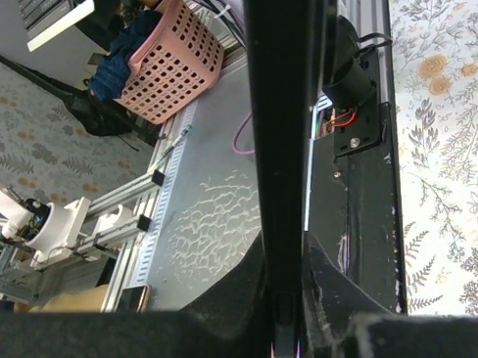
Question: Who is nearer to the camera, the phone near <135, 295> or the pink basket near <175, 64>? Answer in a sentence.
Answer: In this photo, of the phone near <135, 295> and the pink basket near <175, 64>, the one closer to the camera is the phone.

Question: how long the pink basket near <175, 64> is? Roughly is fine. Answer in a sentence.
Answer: Physically, the pink basket near <175, 64> is about 27 centimetres in length.

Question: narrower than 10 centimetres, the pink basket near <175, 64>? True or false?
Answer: false

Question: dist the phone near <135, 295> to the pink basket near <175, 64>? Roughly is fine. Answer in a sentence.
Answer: The distance of the phone near <135, 295> from the pink basket near <175, 64> is about 48 centimetres.

